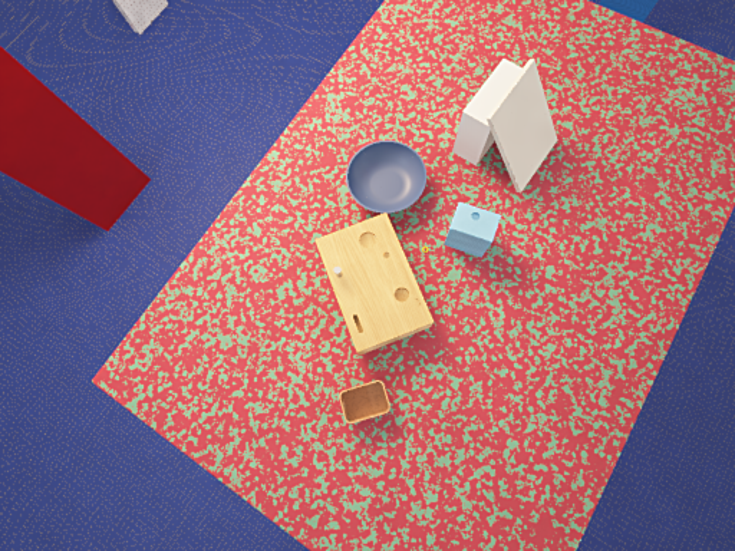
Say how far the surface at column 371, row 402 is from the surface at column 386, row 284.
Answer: 0.18m.
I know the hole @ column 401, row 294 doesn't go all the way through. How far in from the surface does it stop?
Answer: 0.01m.
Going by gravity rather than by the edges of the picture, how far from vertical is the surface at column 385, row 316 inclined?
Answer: 90°.
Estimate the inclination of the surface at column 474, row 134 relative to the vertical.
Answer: 0°.
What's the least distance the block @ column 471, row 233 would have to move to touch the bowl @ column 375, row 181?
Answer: 0.06m.
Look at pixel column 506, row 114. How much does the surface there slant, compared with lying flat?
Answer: 52°.
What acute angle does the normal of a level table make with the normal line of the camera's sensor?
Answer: 16°.
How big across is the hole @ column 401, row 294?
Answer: 0.02m.
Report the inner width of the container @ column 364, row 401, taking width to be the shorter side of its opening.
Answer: 0.04m.
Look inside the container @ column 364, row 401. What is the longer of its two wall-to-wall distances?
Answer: 0.06m.
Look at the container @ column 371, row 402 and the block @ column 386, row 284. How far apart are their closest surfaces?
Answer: 0.05m.
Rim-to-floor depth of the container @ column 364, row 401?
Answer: 0.03m.
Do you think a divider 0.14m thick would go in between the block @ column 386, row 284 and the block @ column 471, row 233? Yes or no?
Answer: No.
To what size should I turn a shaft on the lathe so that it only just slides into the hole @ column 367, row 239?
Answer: 0.03m.
